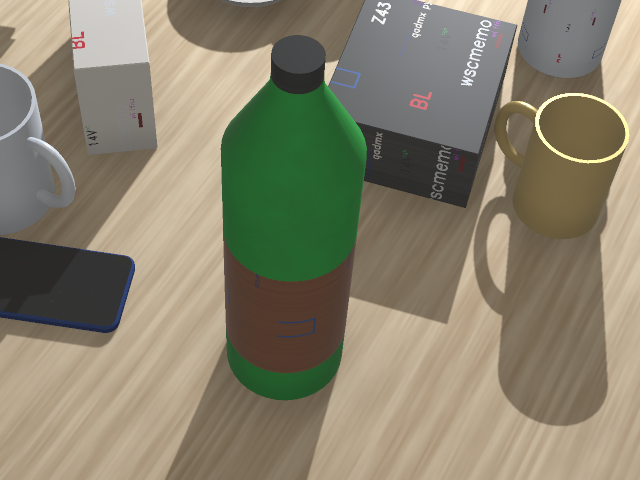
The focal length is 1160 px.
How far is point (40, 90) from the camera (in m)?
1.03
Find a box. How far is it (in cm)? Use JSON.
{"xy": [423, 93], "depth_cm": 95.9}
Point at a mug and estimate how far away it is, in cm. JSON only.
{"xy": [26, 158], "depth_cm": 88.9}
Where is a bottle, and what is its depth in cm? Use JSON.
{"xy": [290, 226], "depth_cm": 69.1}
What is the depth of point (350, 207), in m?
0.70
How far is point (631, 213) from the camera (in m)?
0.98
